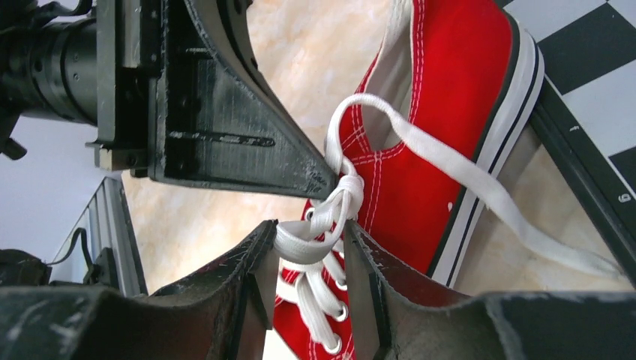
Without any mirroring error, which side of the gripper does the shoe at (456, 71) show up on in the camera image, left or right? Right
Suppose you tipped the photo onto its side so its top edge faced right. Which of the shoe at (456, 71) or the white shoelace at (307, 256) would sit nearer the right edge? The shoe
Would moving the gripper rightward in the image take it from the white shoelace at (307, 256) toward the shoe at (456, 71)? Yes
Viewing this photo on a small screen that starts at the top and scrolls down, which of the shoe at (456, 71) or the white shoelace at (307, 256) comes into view first? The shoe
